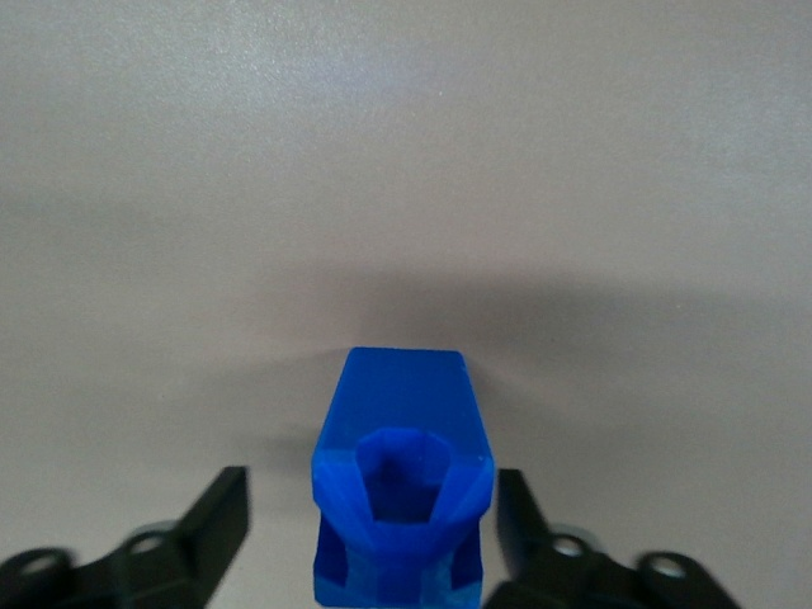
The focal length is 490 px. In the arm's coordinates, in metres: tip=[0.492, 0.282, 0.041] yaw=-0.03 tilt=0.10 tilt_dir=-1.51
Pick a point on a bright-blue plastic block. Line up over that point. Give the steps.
Bright-blue plastic block: pixel (401, 457)
Spot straight below the gripper: (381, 473)
Offset right in the image ≈ 0.007 m
Offset up in the image ≈ 0.018 m
Image right, in the arm's axes = (cos(yaw), sin(yaw)) = (cos(-0.03), sin(-0.03)) = (1.000, -0.030)
Image up, in the arm's axes = (-sin(yaw), cos(yaw)) = (0.030, 1.000)
Move = offset right * image right + offset up * image up = 0.007 * (1.000, -0.030) + 0.018 * (0.030, 1.000) = (0.008, 0.018) m
Goal = tip + move = (0.492, 0.282) + (0.008, 0.018) = (0.500, 0.300) m
Distance to move = sqrt(0.008^2 + 0.018^2) = 0.01970 m
Lined up to begin with (within 0.02 m)? 0.01970 < 0.02, so yes
